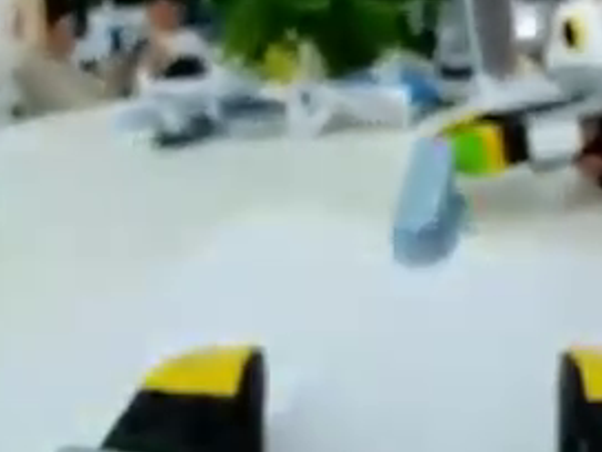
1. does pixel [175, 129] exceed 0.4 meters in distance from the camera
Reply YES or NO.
YES
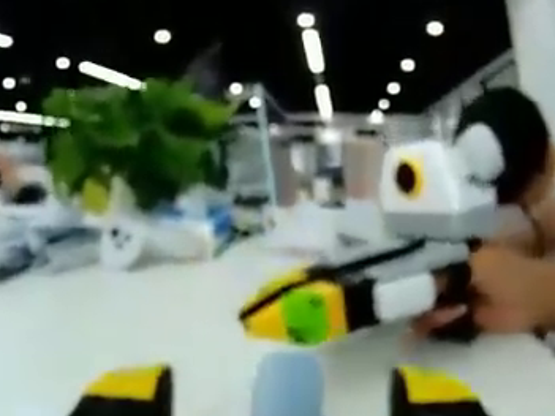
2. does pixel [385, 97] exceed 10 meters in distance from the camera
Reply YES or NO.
NO
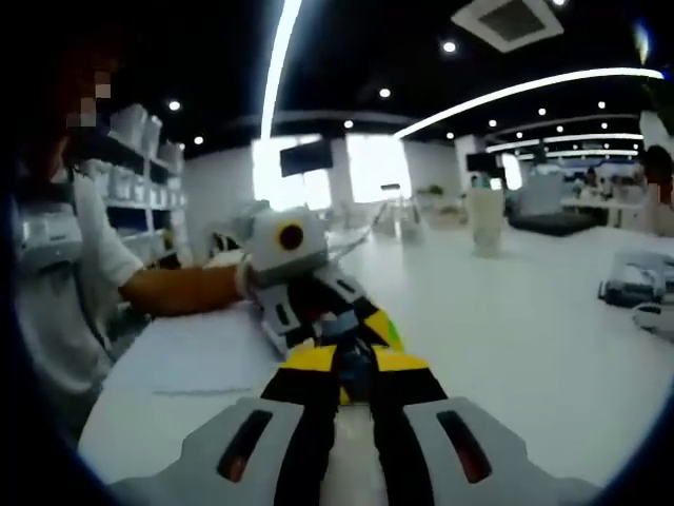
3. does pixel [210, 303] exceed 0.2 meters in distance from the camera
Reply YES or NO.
YES
